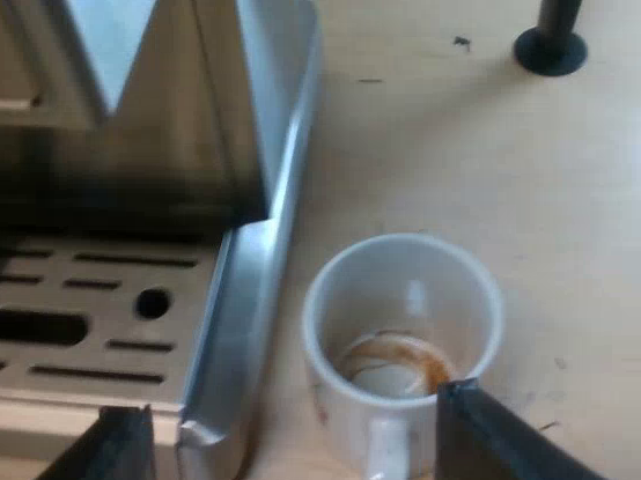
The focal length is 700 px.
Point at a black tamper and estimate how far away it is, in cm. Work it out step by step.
Location: (551, 43)
Edges: (518, 37), (580, 37)
Span in the image = 580 - 518 = 62 px
Physical span ≈ 4.2 cm
Depth = focal length · physical span / span in the image = 700 · 4.2 / 62 = 47.4 cm
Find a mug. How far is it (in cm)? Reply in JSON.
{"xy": [404, 309], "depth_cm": 35.5}
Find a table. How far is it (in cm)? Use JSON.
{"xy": [479, 147], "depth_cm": 46.4}
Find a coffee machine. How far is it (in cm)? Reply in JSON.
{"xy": [74, 320], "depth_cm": 36.2}
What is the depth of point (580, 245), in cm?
41.7
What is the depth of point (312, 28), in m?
0.454
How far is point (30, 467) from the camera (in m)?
0.375
